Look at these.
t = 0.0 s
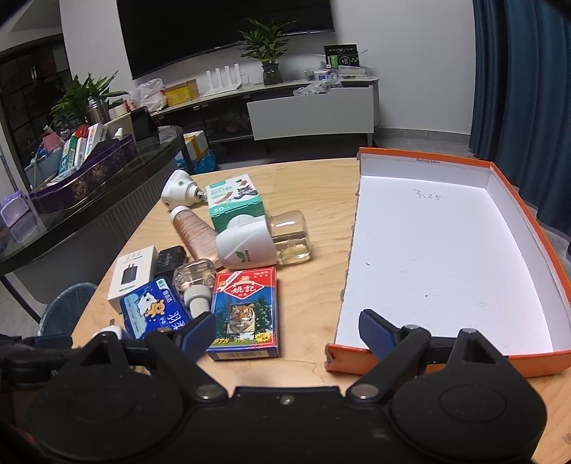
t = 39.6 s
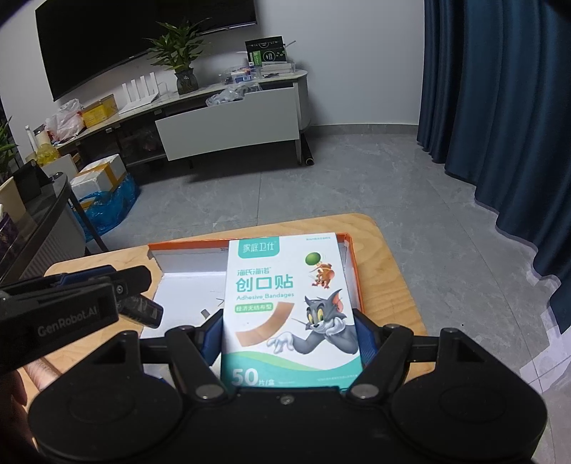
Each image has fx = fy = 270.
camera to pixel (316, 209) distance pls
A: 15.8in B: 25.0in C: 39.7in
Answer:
C: 39.7in
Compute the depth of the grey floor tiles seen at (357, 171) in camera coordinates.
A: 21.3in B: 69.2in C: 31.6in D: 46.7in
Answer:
D: 46.7in
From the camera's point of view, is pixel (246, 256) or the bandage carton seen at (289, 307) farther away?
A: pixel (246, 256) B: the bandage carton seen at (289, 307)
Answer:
A: pixel (246, 256)
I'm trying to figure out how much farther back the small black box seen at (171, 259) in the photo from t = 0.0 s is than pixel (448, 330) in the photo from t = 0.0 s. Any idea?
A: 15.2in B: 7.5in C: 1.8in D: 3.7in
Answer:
D: 3.7in
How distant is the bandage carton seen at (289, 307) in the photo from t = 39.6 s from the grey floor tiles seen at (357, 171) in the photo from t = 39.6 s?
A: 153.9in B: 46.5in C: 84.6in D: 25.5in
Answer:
B: 46.5in
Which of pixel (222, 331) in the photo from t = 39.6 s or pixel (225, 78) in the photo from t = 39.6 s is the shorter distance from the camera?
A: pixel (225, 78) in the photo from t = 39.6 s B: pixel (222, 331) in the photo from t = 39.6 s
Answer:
B: pixel (222, 331) in the photo from t = 39.6 s
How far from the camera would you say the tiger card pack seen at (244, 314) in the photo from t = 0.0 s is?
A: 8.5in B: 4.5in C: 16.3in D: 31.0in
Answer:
A: 8.5in
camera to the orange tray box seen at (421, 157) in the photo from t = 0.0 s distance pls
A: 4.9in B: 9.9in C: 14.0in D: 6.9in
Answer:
C: 14.0in
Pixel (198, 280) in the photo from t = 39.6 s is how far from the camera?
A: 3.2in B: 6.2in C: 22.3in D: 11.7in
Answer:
D: 11.7in
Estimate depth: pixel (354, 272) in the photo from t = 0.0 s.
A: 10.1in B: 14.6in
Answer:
A: 10.1in
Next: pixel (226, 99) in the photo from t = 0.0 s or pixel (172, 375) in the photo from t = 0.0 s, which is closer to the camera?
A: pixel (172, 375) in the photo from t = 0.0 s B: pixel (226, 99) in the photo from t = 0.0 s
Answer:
A: pixel (172, 375) in the photo from t = 0.0 s
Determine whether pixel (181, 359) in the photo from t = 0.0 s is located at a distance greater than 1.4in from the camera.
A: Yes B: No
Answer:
A: Yes
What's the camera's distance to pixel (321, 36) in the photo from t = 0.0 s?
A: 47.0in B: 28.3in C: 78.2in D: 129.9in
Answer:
A: 47.0in
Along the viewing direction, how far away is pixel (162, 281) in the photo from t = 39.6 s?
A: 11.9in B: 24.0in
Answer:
A: 11.9in
